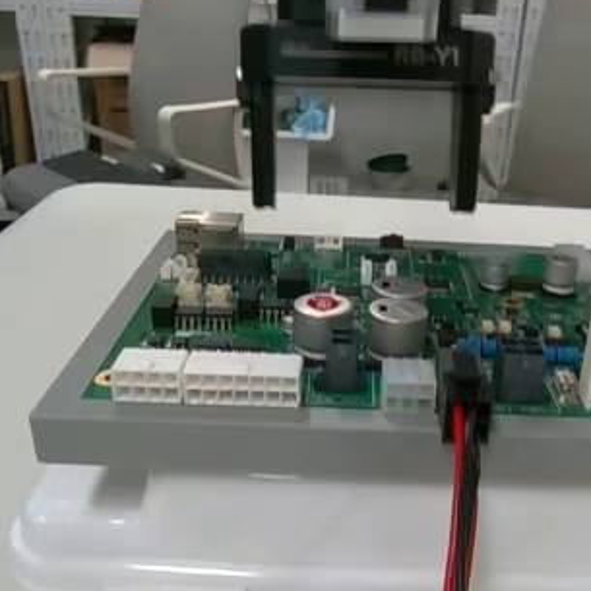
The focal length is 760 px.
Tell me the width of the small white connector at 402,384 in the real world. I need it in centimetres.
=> Approximately 1.4 centimetres.
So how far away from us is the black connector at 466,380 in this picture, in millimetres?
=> The depth is 201 millimetres.
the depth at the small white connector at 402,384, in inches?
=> 8.1 inches or so.
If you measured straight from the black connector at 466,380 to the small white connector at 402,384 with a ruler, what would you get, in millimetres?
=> Roughly 18 millimetres.
